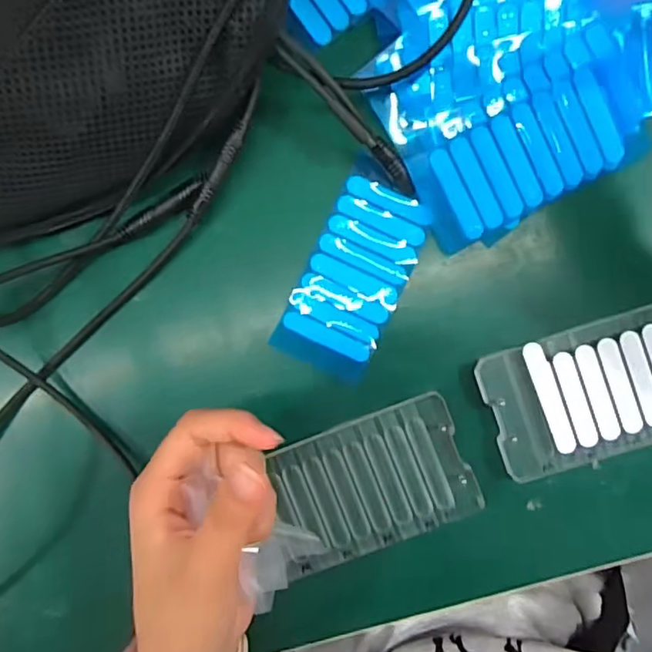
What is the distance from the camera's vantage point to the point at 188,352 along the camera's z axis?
32.8 cm

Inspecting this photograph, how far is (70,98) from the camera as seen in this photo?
0.862ft

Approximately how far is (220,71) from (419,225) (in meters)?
0.130

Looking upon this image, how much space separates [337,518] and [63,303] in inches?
7.82

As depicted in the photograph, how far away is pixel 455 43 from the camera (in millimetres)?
298

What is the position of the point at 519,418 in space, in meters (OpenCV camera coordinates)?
(0.104, 0.050, 0.302)

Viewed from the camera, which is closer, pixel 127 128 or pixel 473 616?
pixel 127 128

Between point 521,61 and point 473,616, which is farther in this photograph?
point 473,616

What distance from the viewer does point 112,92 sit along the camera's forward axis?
0.870 ft

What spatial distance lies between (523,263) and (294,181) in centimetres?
13.5

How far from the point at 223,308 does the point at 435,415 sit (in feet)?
0.445

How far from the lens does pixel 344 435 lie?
306 millimetres

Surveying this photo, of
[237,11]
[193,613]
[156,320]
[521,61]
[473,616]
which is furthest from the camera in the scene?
[473,616]

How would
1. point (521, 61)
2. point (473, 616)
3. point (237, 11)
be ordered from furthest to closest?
1. point (473, 616)
2. point (521, 61)
3. point (237, 11)

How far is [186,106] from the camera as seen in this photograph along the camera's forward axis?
0.924 ft

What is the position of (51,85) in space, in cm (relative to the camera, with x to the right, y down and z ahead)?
(-12.6, -11.0, 25.7)

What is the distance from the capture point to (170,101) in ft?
0.918

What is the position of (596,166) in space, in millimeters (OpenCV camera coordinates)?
(146, -86, 303)

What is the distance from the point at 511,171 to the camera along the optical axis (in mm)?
302

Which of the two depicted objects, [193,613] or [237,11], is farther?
[237,11]

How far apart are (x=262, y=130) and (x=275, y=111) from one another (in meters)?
0.013

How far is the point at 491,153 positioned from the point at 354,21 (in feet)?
0.345

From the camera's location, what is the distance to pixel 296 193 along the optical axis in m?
0.320
